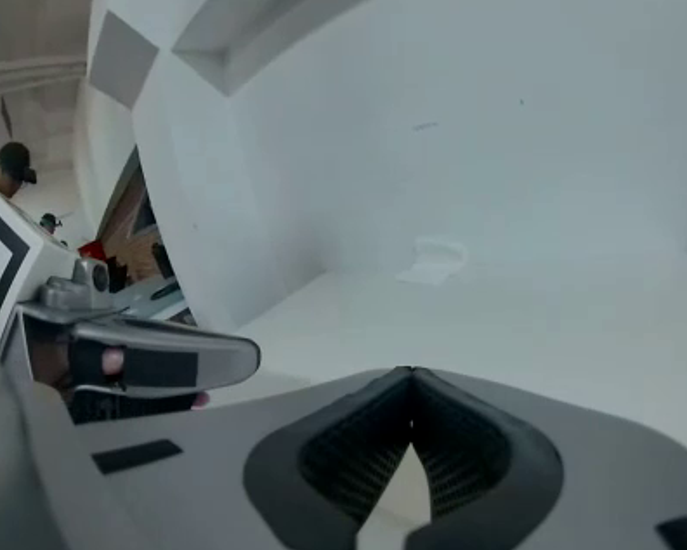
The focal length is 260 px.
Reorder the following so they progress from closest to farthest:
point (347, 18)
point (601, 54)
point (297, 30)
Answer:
1. point (601, 54)
2. point (347, 18)
3. point (297, 30)

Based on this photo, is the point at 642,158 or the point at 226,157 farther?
the point at 226,157

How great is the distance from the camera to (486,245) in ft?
1.421

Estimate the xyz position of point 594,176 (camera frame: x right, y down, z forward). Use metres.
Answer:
(0.382, -0.147, 0.266)

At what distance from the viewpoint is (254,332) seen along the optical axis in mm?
516

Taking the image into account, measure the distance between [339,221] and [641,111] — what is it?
2.098ft

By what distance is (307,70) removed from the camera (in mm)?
504

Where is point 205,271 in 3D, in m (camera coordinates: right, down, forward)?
(-0.400, -0.003, 0.766)

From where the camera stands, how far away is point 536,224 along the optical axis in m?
0.359

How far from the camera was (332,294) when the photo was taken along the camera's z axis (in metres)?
0.575

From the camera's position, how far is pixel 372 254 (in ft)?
2.004

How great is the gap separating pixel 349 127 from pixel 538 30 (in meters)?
0.402

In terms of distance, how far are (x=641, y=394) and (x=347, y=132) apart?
2.033 feet

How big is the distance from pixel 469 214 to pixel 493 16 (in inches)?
13.96

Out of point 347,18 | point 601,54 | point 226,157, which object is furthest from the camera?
point 226,157

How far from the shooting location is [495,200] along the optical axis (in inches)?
15.30

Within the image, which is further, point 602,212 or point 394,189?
point 394,189

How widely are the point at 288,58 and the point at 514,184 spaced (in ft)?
1.942

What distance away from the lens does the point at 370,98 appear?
1.468ft

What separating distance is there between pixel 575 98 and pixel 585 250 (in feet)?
0.857

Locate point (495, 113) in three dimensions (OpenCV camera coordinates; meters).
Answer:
(0.235, -0.263, 0.325)

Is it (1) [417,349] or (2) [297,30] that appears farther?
(2) [297,30]

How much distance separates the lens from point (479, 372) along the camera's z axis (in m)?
0.252
